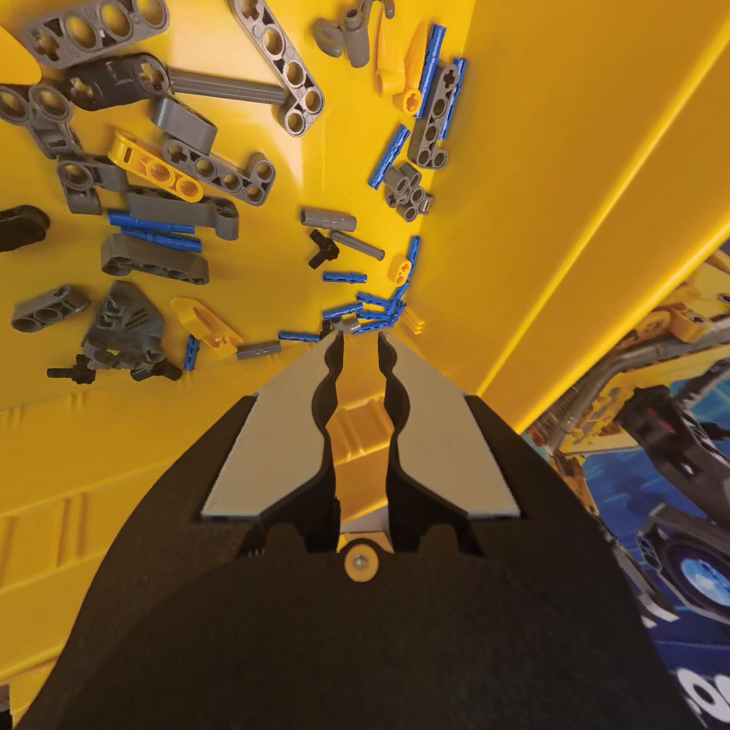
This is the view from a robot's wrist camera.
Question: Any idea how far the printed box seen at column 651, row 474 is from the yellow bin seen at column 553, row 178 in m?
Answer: 0.102 m

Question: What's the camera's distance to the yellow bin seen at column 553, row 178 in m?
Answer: 0.096 m

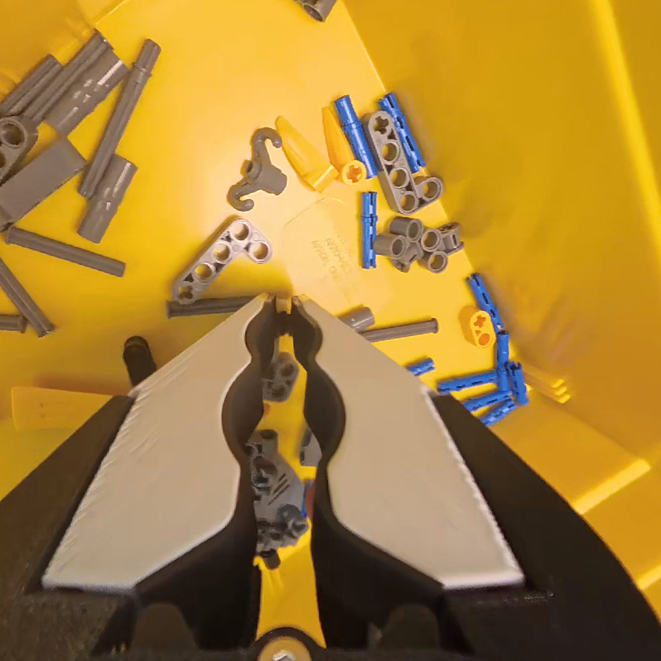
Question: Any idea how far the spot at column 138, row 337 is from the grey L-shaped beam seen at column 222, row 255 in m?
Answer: 0.037 m

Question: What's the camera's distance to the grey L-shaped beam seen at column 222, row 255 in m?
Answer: 0.146 m

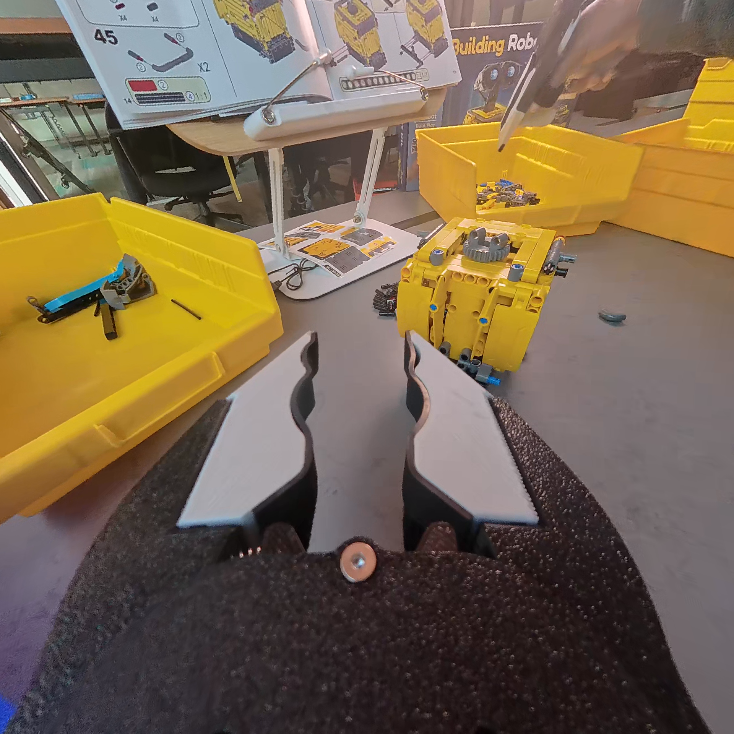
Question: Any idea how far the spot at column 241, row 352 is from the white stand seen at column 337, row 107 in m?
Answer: 0.240 m

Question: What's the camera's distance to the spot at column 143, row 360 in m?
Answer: 0.287 m

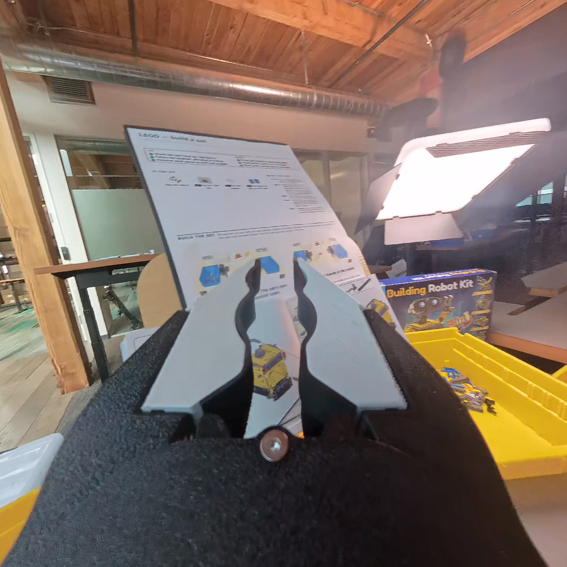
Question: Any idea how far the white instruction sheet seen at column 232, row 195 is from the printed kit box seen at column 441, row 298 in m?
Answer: 0.518 m

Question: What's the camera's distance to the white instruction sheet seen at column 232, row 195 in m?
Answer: 0.363 m

